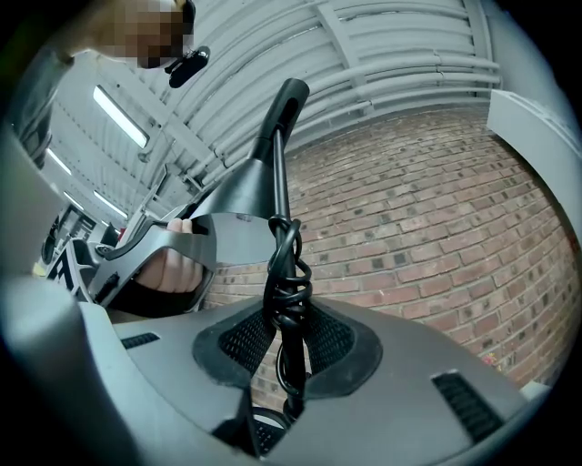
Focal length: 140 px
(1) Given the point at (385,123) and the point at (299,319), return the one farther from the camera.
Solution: The point at (385,123)
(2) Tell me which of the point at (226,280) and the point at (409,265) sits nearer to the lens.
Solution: The point at (409,265)
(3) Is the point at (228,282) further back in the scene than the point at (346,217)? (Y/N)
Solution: Y
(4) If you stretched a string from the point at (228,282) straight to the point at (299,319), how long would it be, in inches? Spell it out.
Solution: Thirty-one inches
